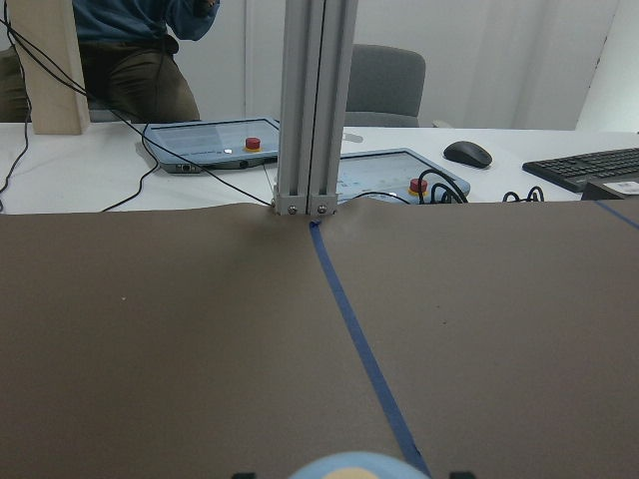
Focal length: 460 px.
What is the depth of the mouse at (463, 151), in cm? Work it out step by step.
True size ≈ 9.7 cm
Edges: (447, 147), (491, 159)
Size in pixels = √((491 − 447)² + (159 − 147)²) = 46 px
Depth = focal length × true size ÷ size in pixels = 460 × 9.7 ÷ 46 = 97.0 cm
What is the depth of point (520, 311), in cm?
38.4
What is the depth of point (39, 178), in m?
0.781
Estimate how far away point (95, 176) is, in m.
0.804
